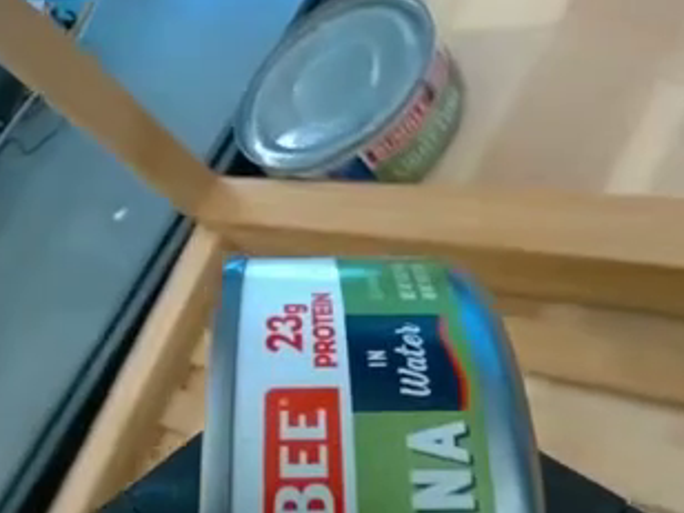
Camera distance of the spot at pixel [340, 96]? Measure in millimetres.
I'd say 266 millimetres.
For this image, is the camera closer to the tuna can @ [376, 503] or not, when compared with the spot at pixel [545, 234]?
yes
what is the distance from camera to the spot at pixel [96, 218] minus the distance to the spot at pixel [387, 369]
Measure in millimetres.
1880 millimetres, approximately.
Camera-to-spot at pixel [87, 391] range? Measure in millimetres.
Somewhere near 268 millimetres.
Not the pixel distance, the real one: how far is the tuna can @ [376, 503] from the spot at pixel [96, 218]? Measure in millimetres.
Around 2013 millimetres, point to point.
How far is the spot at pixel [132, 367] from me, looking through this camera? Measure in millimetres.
The spot at pixel [132, 367] sits about 263 millimetres away.
